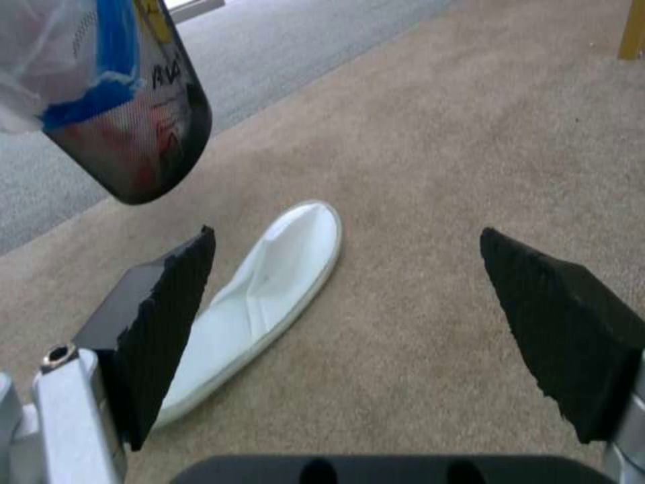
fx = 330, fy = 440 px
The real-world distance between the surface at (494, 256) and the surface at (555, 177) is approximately 37.6 centimeters.
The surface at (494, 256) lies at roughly 11.2 centimeters from the camera.
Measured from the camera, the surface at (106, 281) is 46.3 centimeters away.
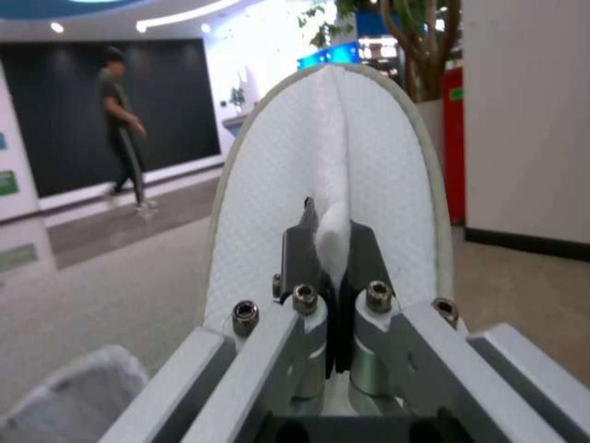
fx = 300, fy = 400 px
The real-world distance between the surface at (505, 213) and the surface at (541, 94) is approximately 34.6 centimeters.
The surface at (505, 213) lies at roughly 120.0 centimeters from the camera.
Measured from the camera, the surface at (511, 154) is 115.0 centimeters away.
